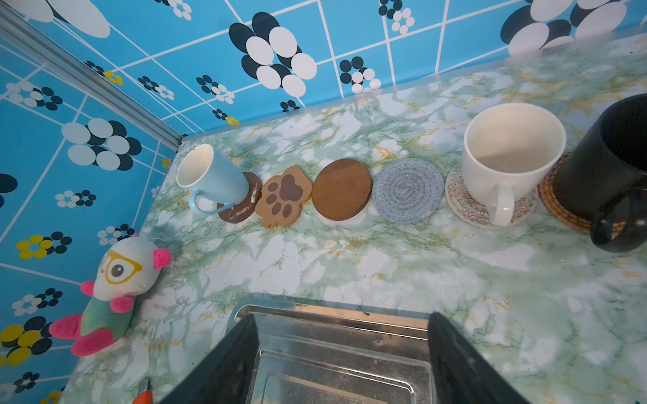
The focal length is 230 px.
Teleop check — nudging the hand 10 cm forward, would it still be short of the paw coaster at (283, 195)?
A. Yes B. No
A
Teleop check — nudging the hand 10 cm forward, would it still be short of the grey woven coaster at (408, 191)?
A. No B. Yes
B
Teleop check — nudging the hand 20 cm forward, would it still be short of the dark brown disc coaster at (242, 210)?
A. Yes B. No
A
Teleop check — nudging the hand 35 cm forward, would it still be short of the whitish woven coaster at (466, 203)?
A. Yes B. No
B
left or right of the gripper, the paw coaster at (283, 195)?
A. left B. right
A
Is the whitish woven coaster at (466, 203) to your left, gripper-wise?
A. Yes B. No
B
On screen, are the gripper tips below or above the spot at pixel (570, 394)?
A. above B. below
A
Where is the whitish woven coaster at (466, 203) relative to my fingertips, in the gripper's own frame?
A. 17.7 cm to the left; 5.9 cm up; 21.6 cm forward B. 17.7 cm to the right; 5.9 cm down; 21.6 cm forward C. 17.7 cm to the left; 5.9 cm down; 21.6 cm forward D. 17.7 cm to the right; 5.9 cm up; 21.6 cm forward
B
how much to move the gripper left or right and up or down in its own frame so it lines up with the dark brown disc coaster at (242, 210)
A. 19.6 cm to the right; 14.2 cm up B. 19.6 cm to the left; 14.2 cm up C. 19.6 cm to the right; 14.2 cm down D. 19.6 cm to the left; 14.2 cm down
D
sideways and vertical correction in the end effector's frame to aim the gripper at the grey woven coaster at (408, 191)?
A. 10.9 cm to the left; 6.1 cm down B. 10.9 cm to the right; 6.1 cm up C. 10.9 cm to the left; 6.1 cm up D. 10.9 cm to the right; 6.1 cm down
D
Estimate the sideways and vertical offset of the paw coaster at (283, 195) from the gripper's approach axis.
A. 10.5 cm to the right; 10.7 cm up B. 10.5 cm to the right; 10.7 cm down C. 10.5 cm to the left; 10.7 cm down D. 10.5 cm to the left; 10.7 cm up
C
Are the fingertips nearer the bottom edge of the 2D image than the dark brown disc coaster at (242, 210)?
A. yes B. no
A
